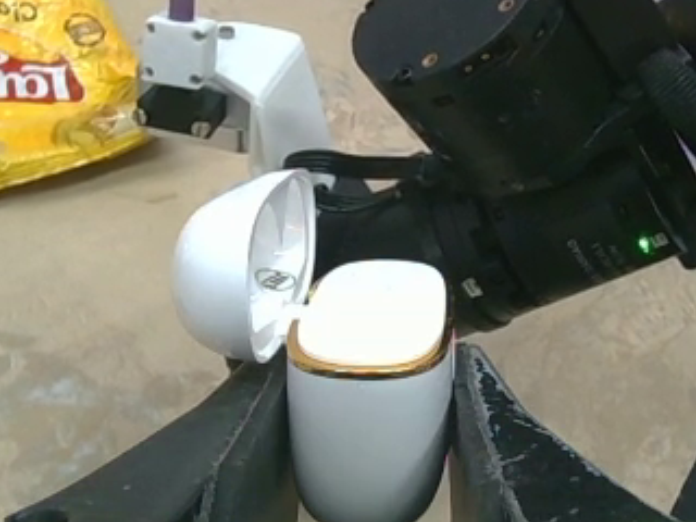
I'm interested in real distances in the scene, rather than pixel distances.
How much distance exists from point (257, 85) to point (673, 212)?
0.130m

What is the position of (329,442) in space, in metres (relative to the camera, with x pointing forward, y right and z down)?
(0.111, -0.002, 0.023)

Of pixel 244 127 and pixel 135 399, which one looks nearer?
pixel 244 127

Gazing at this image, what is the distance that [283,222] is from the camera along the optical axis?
12.4 cm

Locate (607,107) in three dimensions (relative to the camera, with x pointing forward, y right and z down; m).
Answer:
(0.219, 0.069, -0.041)

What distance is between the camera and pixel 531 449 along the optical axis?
0.307 feet

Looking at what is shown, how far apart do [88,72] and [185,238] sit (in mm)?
459

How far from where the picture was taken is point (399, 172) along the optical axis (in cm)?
28.8

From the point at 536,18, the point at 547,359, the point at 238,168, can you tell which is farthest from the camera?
the point at 238,168

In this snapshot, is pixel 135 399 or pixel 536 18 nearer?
pixel 536 18

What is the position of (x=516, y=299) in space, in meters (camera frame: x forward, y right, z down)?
(0.267, 0.054, 0.012)

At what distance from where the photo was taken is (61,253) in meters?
0.429

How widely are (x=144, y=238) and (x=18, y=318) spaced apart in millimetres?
81

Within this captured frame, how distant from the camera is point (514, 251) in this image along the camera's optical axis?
10.06 inches

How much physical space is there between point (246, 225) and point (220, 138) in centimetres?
16.7

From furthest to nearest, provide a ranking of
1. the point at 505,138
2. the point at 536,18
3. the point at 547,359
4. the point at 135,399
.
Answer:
the point at 547,359, the point at 135,399, the point at 505,138, the point at 536,18

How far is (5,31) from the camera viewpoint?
1.700 feet

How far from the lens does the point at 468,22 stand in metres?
0.196

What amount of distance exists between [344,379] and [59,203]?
1.250 feet

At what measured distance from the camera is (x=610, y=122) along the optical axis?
8.60 inches

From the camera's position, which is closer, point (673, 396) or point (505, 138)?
point (505, 138)

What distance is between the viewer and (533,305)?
271 mm

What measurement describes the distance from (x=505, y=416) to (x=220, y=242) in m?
0.042
